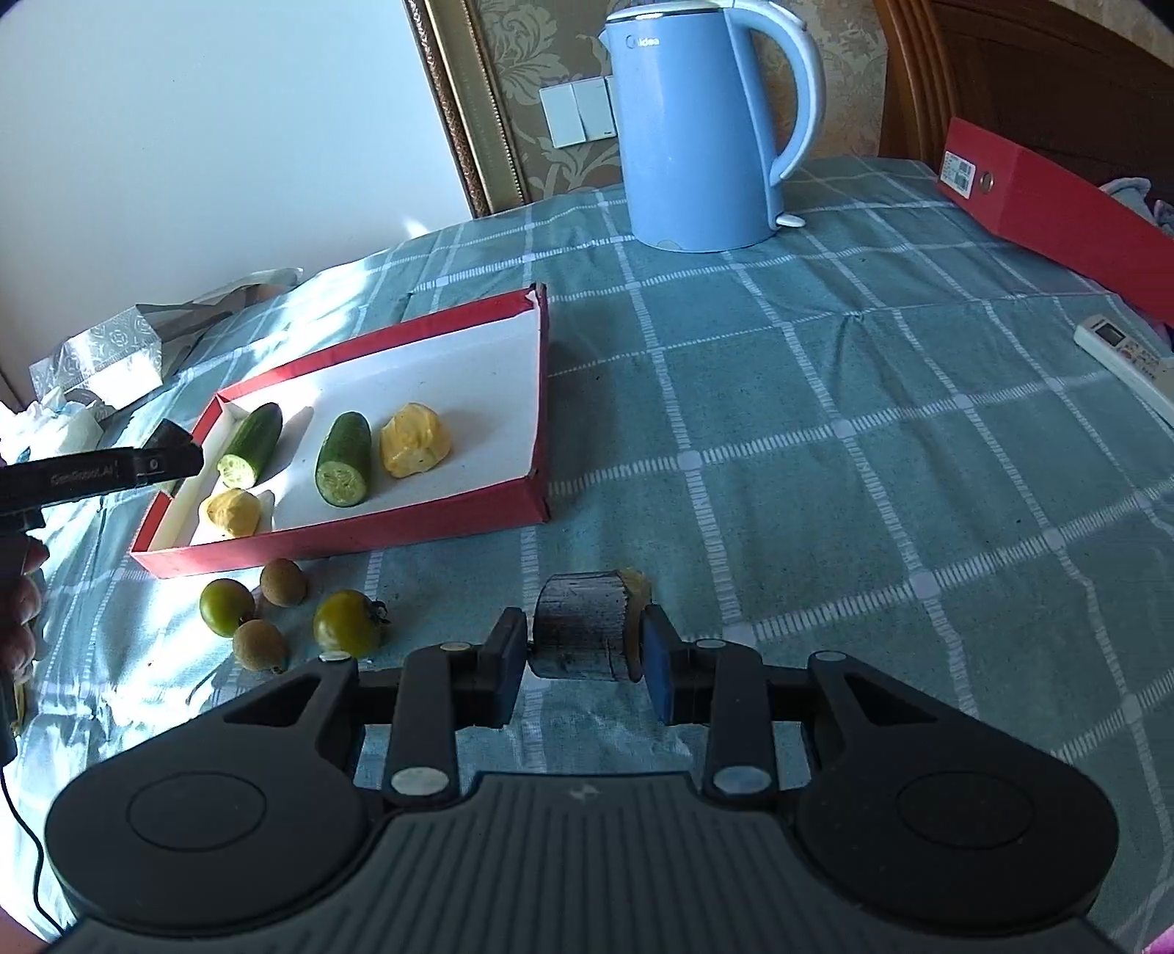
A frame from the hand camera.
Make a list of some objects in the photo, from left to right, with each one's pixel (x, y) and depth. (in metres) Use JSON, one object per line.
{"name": "green tomato", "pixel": [225, 604], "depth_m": 0.257}
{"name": "yellow potato chunk", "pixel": [236, 512], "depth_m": 0.313}
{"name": "green cucumber piece", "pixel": [250, 450], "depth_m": 0.345}
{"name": "brown round fruit", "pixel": [259, 646], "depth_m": 0.242}
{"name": "brown round fruit", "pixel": [282, 583], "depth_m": 0.268}
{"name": "green cucumber piece", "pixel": [343, 467], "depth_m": 0.302}
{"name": "green tomato", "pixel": [347, 621], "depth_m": 0.234}
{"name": "yellow potato chunk", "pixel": [415, 439], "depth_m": 0.311}
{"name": "red white box", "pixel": [480, 365], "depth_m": 0.384}
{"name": "white light switch", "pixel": [565, 124], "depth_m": 0.610}
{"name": "white light switch", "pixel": [591, 97], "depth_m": 0.583}
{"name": "blue electric kettle", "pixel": [702, 172], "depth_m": 0.405}

